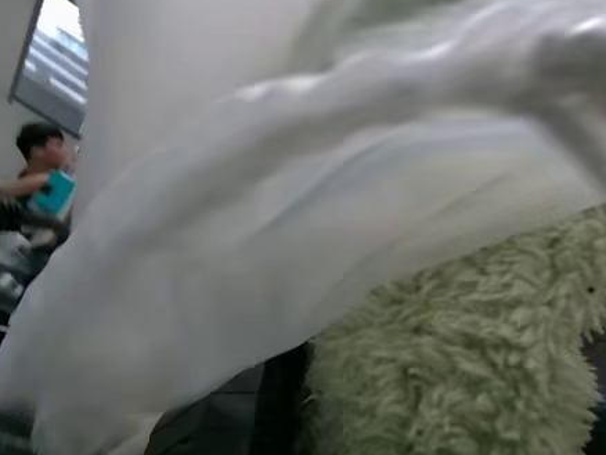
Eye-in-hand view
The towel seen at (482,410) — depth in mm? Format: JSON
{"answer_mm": 53}
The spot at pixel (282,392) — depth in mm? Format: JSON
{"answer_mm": 66}
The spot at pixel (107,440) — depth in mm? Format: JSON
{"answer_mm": 86}
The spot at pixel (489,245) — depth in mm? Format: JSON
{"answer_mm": 64}
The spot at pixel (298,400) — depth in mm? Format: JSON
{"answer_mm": 66}
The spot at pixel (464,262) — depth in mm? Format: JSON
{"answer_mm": 62}
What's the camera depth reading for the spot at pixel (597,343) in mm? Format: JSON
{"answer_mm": 59}
